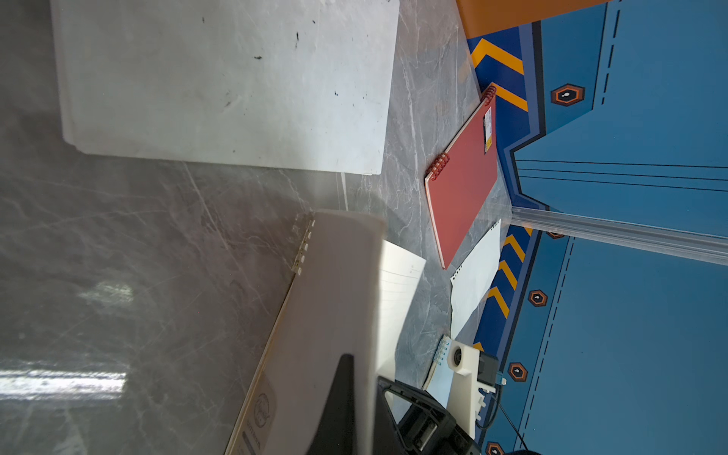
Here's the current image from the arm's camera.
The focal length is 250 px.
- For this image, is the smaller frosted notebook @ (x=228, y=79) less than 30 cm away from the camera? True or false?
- True
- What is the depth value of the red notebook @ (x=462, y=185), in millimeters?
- 434 mm
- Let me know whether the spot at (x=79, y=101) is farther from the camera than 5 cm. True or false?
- True
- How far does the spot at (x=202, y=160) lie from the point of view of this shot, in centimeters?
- 15.1 cm
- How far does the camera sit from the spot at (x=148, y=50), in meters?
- 0.124 m
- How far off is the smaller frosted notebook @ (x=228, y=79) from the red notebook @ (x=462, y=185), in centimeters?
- 38.4 cm
